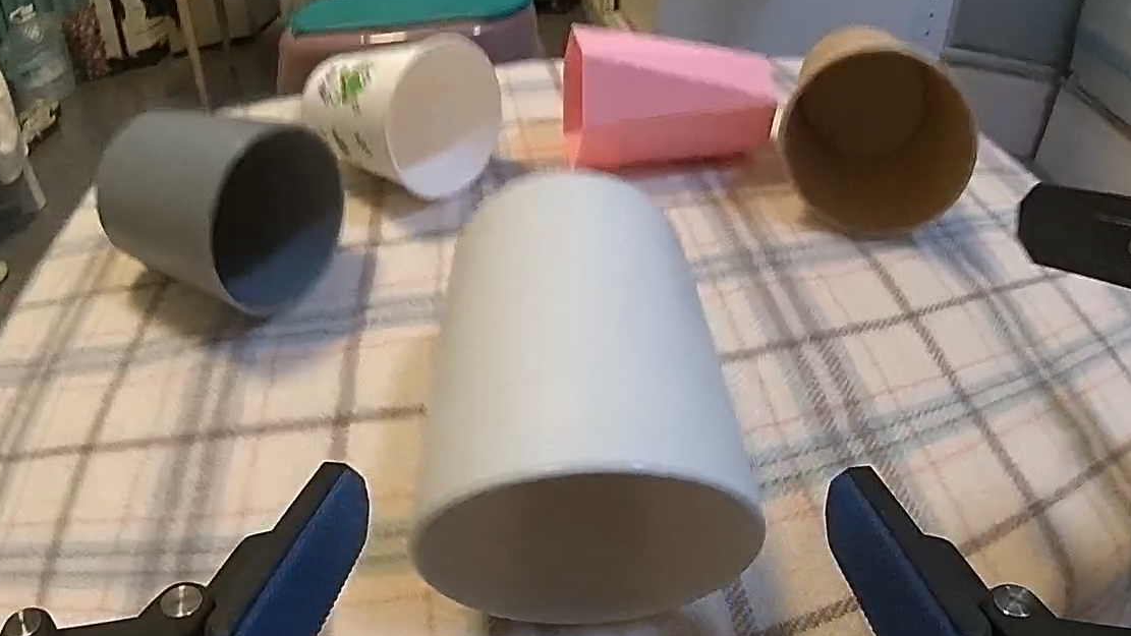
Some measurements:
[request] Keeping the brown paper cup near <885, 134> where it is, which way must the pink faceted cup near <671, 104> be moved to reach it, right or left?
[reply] right
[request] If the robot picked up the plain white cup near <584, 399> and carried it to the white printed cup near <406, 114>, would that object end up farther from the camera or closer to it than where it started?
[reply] farther
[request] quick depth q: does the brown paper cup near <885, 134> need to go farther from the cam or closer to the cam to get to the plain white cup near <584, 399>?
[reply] closer
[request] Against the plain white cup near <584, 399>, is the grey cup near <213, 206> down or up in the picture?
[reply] up
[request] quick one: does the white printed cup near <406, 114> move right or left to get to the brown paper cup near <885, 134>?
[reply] right
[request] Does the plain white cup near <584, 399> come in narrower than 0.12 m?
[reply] yes
